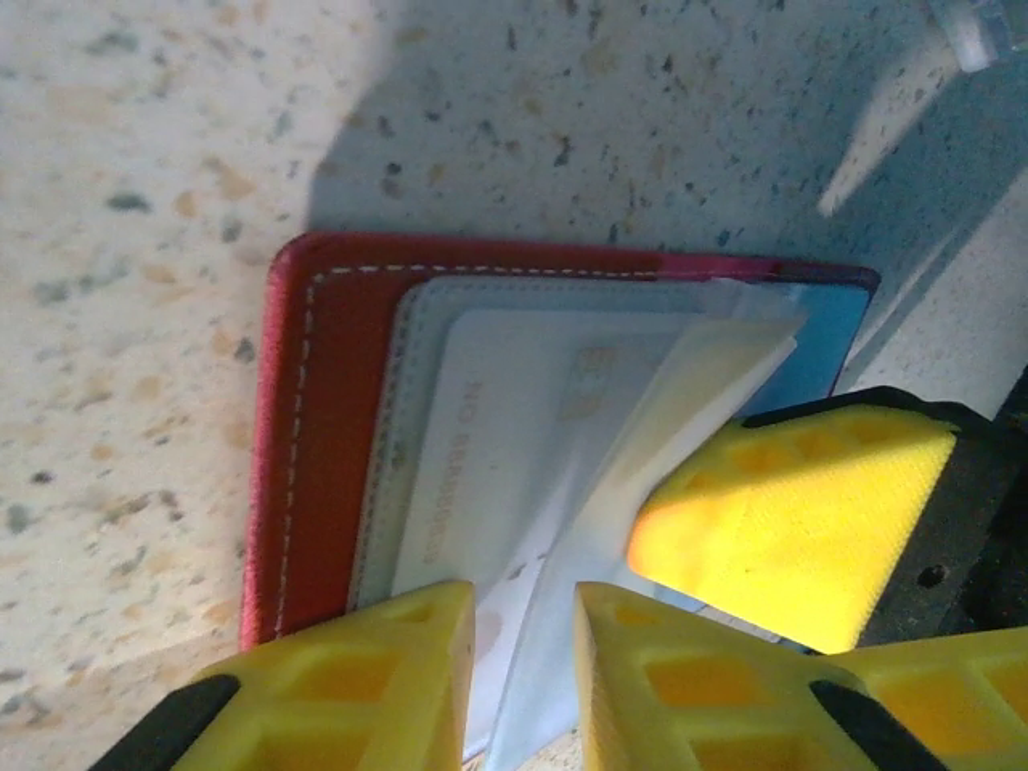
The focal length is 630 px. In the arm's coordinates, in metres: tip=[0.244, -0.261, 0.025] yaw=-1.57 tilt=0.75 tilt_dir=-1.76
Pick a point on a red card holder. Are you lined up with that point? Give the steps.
Red card holder: pixel (338, 285)
Going straight down, the gripper lands at: (487, 580)
Gap right in the picture ≈ -0.014 m
Gap up in the picture ≈ 0.054 m
Picture right, in the arm's axes = (cos(yaw), sin(yaw)) = (cos(-1.57), sin(-1.57)) = (0.001, -1.000)
Picture up, in the arm's axes = (-sin(yaw), cos(yaw)) = (1.000, 0.001)
Move = gap right × picture right + gap up × picture up = -0.014 × (0.001, -1.000) + 0.054 × (1.000, 0.001) = (0.054, 0.014) m
Target = tip + move = (0.244, -0.261) + (0.054, 0.014) = (0.298, -0.247) m
Length of the move = √(0.054² + 0.014²) = 0.056 m
Lined up (within 0.02 m)? 0.056 ≥ 0.02, so no
